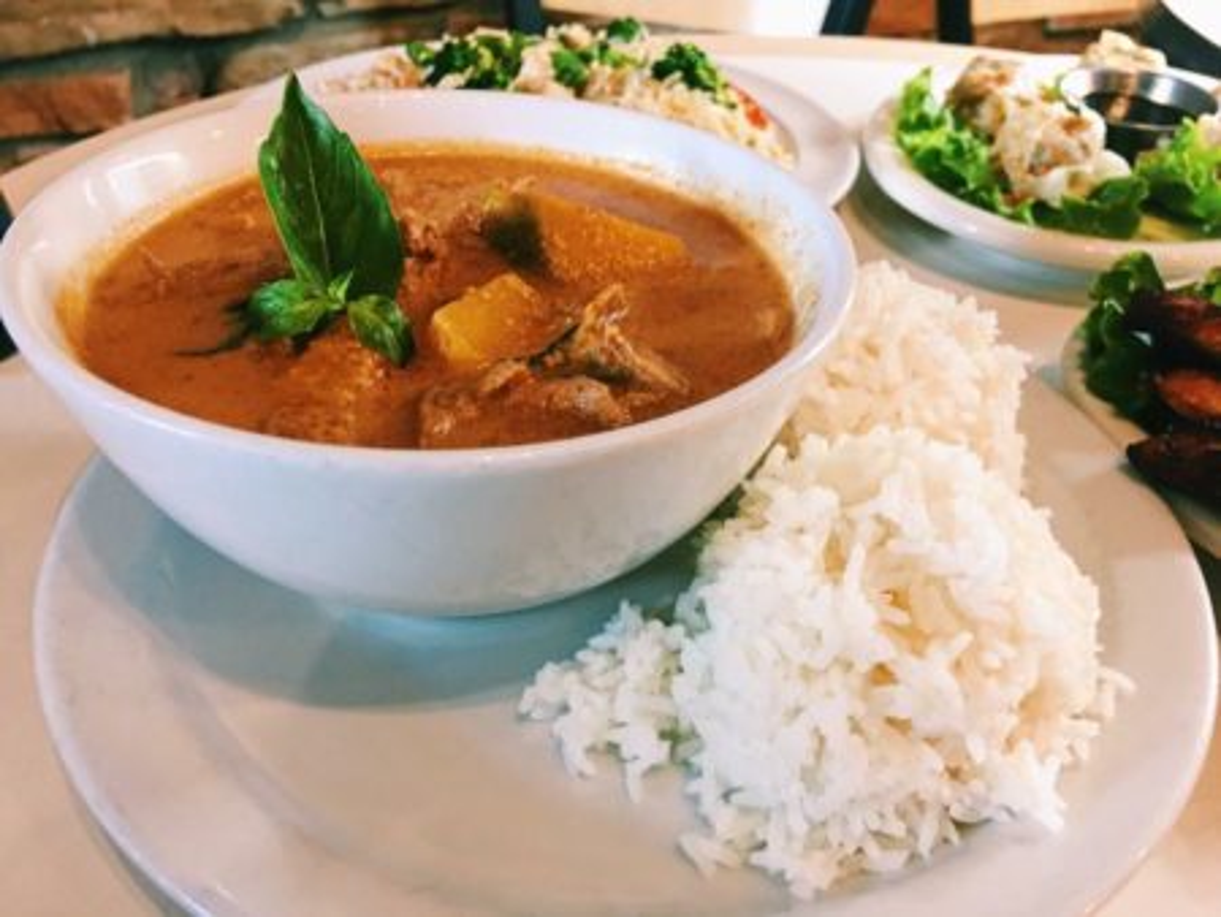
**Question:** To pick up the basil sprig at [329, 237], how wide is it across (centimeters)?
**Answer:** 3.2 centimeters, roughly.

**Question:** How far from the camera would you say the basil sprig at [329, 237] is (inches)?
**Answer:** Estimated at 15.4 inches.

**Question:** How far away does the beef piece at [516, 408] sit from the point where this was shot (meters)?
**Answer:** Close to 0.377 meters.

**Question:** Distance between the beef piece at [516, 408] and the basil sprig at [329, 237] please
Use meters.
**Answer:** The distance is about 0.053 meters.

